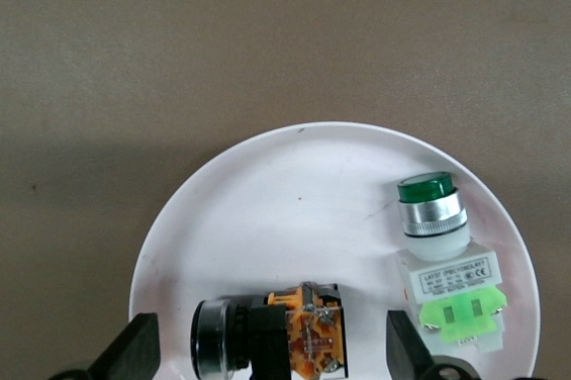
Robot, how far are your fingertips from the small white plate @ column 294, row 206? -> 2.1 inches
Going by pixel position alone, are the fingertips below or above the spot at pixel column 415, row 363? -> above
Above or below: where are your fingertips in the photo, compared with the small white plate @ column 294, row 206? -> below
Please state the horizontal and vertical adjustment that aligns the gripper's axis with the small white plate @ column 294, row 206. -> 0.3 inches to the right; 1.7 inches up
